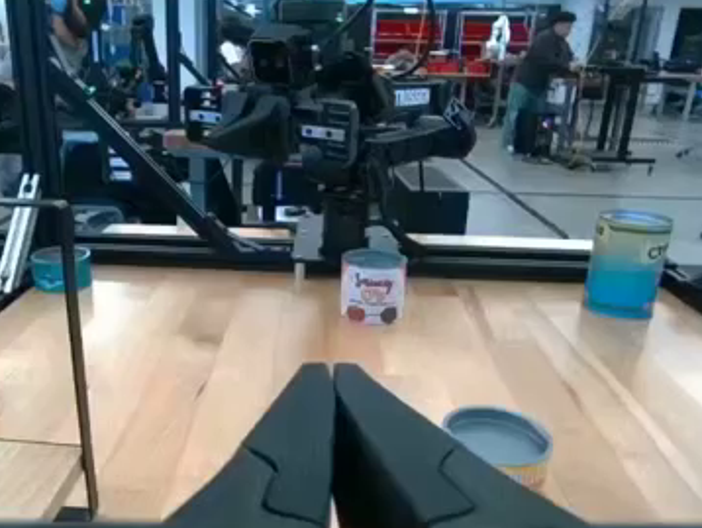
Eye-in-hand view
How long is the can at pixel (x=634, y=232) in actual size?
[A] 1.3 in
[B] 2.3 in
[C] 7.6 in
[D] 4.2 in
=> D
